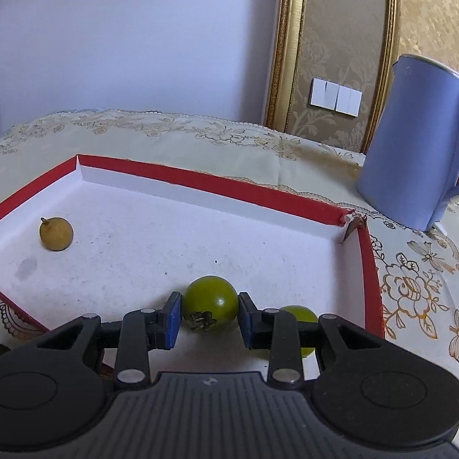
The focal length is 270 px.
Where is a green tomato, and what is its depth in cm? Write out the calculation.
Location: (210, 303)
Opposite edges: (202, 277), (215, 327)
Size in pixels = √((215 - 202)² + (327 - 277)²) = 52 px
Physical size ≈ 2.6 cm
Depth = focal length · physical size / size in pixels = 270 · 2.6 / 52 = 13.5 cm
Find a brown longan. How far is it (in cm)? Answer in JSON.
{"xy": [56, 234], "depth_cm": 18.4}
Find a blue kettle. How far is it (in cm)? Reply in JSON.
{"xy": [423, 141], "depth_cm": 22.6}
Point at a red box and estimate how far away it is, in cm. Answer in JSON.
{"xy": [212, 182], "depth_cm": 24.7}
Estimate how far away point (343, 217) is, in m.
0.22
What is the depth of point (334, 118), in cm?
70.7
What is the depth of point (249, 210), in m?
0.24
